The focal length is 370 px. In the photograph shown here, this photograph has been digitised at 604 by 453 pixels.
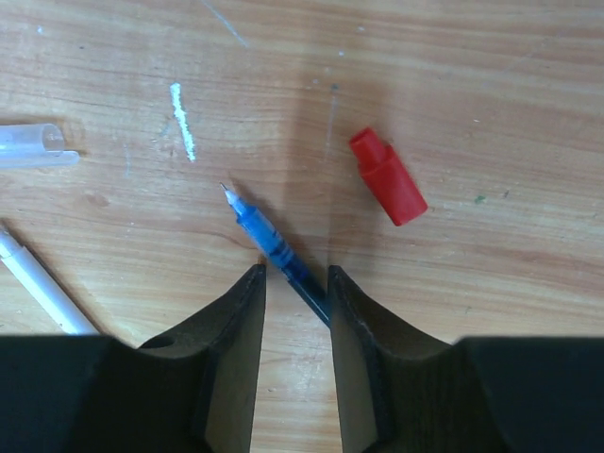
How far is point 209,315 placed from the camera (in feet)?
0.30

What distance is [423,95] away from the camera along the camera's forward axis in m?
0.12

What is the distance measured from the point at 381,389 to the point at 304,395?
15.6 centimetres

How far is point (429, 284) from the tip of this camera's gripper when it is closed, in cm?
6.2

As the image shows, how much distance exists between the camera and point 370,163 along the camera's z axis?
0.12 meters

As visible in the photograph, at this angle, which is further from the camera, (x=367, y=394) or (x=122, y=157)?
(x=122, y=157)

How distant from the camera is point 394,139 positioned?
0.12 m

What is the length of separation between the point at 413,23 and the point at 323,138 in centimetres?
4.3

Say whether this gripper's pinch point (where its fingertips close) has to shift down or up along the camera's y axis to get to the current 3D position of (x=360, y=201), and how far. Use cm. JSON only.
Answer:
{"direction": "up", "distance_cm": 2.8}

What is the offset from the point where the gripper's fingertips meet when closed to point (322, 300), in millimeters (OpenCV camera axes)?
(16, 12, 4)

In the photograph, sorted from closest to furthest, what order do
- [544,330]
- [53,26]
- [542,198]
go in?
[53,26] → [542,198] → [544,330]

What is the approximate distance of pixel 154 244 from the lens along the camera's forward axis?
14.7cm

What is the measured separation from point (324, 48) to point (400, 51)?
0.91 inches

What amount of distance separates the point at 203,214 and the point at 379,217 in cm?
6.7

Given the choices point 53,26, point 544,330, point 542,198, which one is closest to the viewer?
point 53,26

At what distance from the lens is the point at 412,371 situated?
0.148ft

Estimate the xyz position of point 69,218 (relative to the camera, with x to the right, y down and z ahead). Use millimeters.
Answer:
(-89, -2, 141)

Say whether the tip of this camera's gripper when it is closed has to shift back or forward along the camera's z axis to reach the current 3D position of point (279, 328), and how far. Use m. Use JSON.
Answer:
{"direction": "forward", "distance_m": 0.019}

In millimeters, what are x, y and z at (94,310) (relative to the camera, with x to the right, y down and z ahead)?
(-93, 39, 165)

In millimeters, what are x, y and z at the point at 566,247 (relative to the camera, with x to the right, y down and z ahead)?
(105, 9, 143)

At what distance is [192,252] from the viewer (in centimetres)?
14.8

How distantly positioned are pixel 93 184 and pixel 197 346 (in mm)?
93

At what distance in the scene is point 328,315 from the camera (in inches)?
5.95

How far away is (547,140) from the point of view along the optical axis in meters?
0.12

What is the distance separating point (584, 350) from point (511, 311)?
5.75 inches

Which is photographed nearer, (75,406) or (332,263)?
(75,406)
